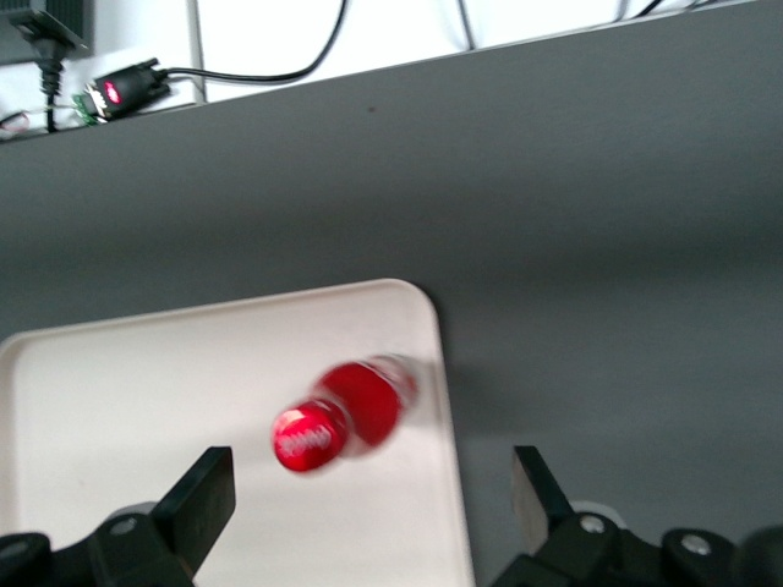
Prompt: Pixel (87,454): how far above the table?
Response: roughly 0.0cm

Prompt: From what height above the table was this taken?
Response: roughly 36.2cm

